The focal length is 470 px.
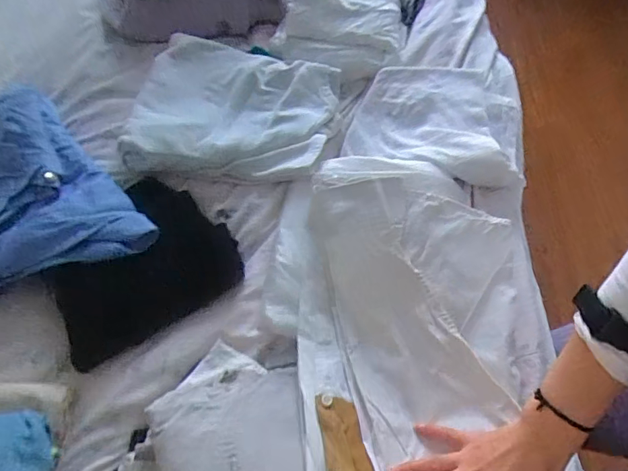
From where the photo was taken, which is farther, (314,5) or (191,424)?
(314,5)

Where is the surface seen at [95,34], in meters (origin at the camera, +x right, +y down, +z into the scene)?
(-0.393, -0.362, 0.839)

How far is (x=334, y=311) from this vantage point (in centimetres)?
56.8

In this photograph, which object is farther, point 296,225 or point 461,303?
point 296,225

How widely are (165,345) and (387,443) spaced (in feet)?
0.941

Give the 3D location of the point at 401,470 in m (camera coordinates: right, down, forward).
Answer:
(0.091, 0.245, 0.484)

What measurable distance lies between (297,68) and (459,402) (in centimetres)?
55.2

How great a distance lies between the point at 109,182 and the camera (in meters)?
0.671

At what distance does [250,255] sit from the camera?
25.40 inches

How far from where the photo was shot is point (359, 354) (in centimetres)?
54.6

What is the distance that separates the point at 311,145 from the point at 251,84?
16.3 cm

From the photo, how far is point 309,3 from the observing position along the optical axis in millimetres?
810

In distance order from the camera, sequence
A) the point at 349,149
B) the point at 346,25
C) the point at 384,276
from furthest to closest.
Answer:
the point at 346,25 > the point at 349,149 > the point at 384,276

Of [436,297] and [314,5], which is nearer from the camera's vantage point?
[436,297]

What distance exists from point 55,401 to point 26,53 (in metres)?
0.595

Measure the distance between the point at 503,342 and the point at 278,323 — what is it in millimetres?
266

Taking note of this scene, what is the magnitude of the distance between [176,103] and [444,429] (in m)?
0.585

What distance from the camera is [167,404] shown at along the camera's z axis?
45.7 cm

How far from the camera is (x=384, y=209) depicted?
595 mm

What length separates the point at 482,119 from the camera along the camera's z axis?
69.5 cm

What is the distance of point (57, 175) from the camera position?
644 mm

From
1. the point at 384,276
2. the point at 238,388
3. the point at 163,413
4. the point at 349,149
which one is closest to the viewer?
the point at 163,413

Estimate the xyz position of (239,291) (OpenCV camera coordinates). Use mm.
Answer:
(-98, 73, 610)
